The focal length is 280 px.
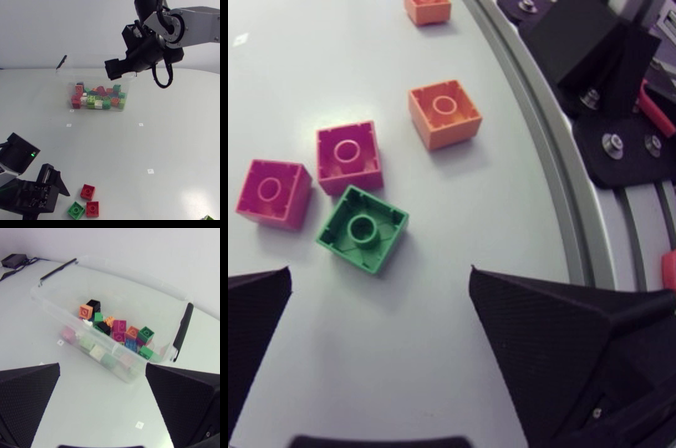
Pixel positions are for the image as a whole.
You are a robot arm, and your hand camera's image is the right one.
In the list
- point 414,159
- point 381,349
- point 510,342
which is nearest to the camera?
point 510,342

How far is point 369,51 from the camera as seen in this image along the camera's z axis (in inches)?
7.06

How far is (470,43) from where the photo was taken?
196 mm

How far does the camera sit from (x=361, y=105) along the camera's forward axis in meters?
0.164

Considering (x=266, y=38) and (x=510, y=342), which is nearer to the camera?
(x=510, y=342)

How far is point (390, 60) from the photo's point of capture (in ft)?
0.586

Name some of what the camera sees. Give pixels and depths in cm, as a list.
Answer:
- duplo bricks (350, 154): 13.8 cm

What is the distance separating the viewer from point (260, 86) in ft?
0.519

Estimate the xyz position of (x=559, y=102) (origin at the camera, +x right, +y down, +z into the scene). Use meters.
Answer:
(0.063, -0.063, 0.137)

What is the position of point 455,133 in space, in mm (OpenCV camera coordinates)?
(3, -49, 151)

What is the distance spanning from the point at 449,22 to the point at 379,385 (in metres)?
0.272

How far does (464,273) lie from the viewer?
0.478ft

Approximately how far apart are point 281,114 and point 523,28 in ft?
0.567

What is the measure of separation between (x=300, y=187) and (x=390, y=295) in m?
0.071

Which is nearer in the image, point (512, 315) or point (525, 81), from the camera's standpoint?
point (512, 315)

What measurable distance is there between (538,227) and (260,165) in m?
0.158

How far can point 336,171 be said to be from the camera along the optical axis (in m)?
0.141

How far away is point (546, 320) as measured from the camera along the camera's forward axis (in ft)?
0.220
